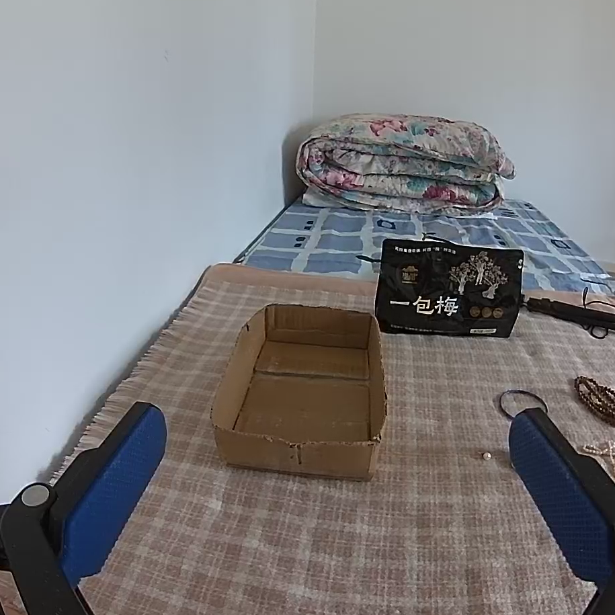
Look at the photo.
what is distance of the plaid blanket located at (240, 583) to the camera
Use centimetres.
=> 28.0 cm
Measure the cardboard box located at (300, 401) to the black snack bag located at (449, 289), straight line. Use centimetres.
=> 29.9 cm
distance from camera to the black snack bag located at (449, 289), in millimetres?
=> 638 mm
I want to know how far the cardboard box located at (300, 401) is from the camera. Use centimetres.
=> 49.6 cm
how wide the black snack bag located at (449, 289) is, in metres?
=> 0.145 m
